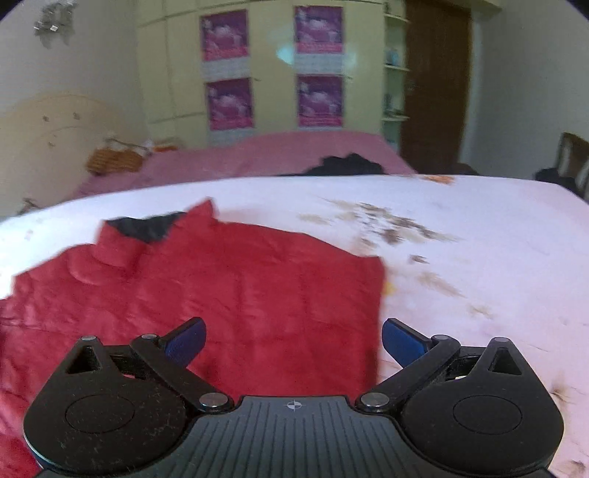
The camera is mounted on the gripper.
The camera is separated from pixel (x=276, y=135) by 66.8 in.
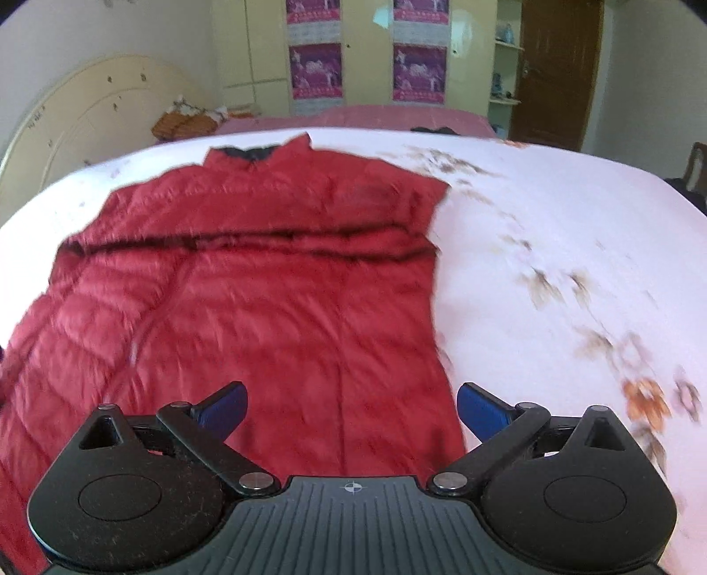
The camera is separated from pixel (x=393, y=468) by 6.4 in.
